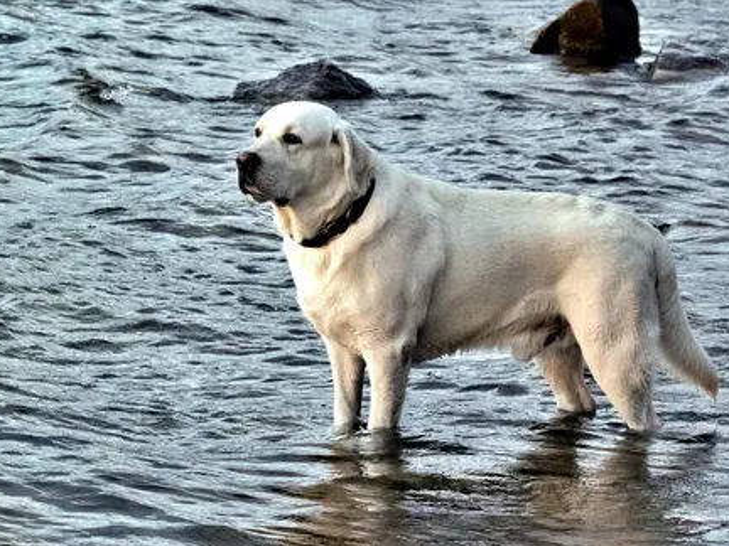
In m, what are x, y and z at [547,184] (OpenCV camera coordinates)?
(1.38, -0.67, 15.90)

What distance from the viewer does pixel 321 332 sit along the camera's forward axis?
917cm

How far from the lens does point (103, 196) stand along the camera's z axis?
49.8 ft

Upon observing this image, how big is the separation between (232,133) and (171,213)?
10.7 feet

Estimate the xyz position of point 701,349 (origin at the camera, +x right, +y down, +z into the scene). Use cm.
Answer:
(154, 35, 964)

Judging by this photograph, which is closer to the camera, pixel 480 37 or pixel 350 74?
pixel 350 74

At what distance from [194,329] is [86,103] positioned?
304 inches

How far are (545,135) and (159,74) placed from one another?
4502mm

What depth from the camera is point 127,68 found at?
822 inches

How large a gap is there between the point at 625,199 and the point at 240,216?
9.48 ft

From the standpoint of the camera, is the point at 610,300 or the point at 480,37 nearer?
the point at 610,300

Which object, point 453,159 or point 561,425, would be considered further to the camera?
point 453,159

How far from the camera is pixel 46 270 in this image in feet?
42.0

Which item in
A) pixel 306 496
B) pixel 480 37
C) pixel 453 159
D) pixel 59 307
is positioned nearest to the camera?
pixel 306 496

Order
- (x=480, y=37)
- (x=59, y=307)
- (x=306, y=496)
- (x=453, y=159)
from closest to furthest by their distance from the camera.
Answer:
1. (x=306, y=496)
2. (x=59, y=307)
3. (x=453, y=159)
4. (x=480, y=37)

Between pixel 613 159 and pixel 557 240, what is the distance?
313 inches

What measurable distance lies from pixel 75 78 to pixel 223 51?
251cm

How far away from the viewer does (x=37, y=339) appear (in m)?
11.2

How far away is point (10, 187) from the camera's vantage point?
15405 mm

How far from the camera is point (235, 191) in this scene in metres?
15.4

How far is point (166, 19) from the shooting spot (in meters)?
24.0

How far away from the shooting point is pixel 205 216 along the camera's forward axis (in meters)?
14.6

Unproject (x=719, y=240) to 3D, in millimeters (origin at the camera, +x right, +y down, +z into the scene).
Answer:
(2360, -219, 14026)
